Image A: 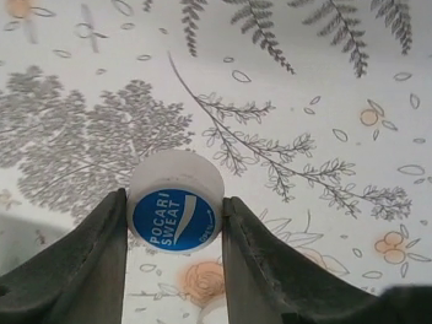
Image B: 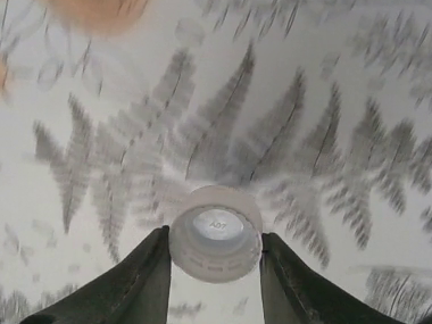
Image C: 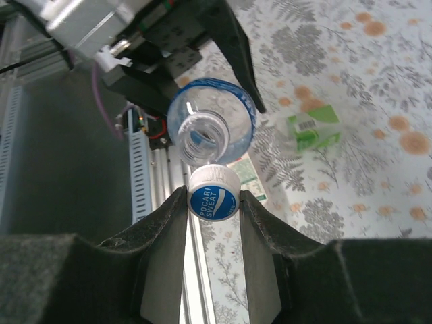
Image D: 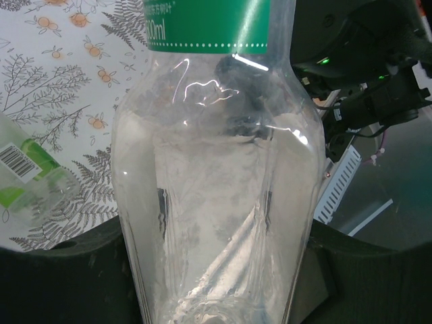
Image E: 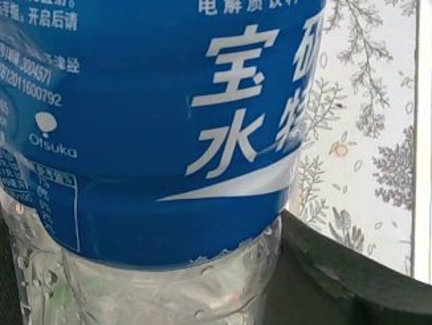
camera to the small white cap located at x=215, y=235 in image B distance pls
Around 0.131 m.
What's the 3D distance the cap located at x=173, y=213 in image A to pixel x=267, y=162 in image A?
Close to 0.097 m.
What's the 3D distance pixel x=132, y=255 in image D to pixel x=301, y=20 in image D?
About 0.157 m apart.
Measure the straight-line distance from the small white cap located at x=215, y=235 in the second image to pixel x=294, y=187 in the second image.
Best guess: 0.049 m.
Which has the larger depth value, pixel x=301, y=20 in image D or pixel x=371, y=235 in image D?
Pixel x=371, y=235 in image D is the more distant one.
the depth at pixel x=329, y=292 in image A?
Its depth is about 0.077 m.
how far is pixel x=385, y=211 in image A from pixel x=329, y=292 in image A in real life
Roughly 0.167 m in a straight line.
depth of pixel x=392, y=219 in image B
It's about 0.169 m away.
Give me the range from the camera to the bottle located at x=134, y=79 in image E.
That's 0.062 m.
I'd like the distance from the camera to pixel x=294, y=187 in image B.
0.168 m or so.
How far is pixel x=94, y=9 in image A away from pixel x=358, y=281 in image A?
Straight line: 0.182 m.
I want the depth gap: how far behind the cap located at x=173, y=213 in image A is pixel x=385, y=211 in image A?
Depth difference is 0.094 m.
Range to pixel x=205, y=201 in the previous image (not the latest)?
Somewhere near 0.070 m.
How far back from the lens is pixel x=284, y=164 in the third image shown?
Somewhere near 0.472 m.
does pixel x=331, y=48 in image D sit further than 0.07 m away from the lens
yes
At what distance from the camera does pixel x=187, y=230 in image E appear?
About 0.078 m.
